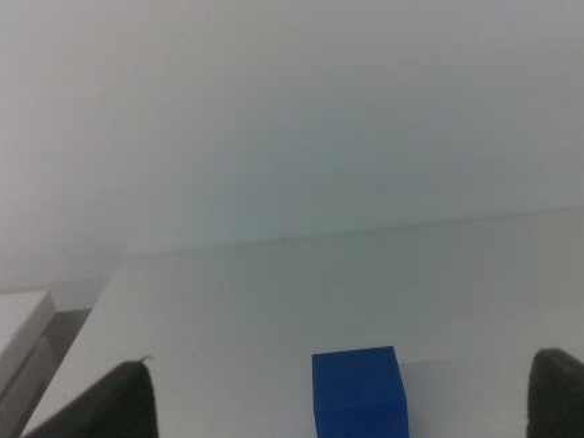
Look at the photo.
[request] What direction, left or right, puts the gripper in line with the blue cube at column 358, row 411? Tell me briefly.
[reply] right
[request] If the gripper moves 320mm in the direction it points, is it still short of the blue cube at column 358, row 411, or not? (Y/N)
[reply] N.
